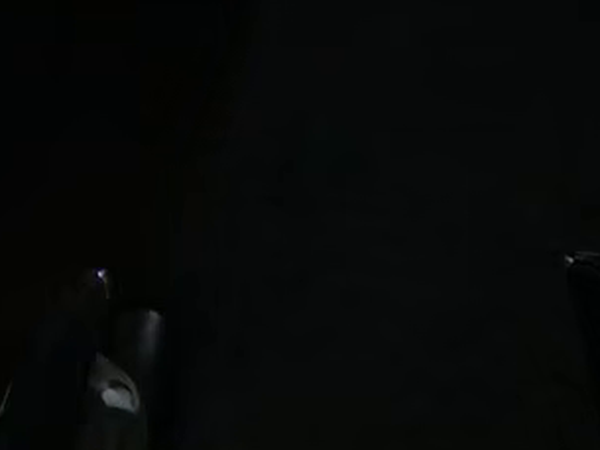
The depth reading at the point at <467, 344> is 665 mm.
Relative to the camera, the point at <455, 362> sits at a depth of 665 mm.
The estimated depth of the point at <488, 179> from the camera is 658 mm.
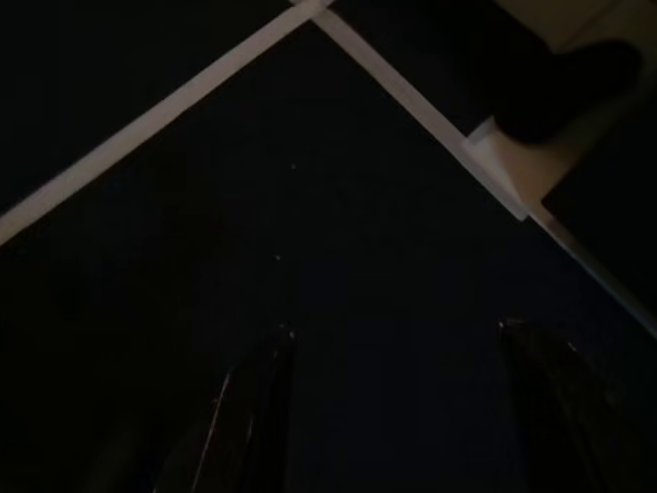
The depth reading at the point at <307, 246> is 635 mm.
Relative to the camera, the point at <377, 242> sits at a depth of 638 mm.
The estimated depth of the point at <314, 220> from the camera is 644 mm.
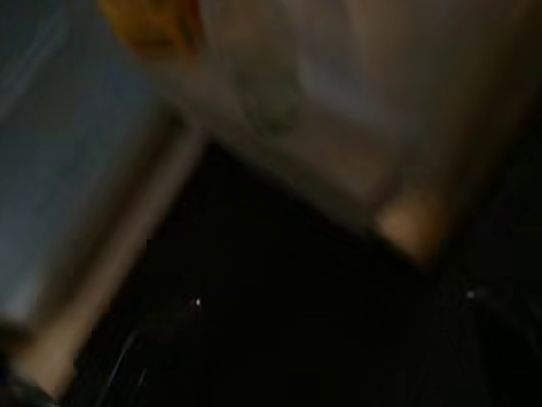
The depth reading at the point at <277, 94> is 330 mm.
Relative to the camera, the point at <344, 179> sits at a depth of 319 mm.
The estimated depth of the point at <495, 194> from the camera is 292 mm.
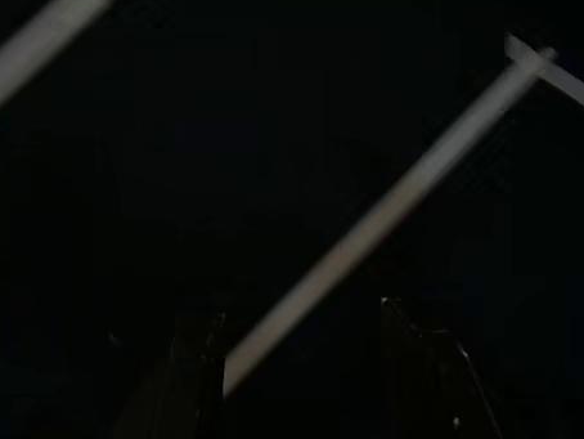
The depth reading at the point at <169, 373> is 75 mm.
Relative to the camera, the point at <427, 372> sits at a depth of 81 mm.
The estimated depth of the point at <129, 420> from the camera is 70 mm.
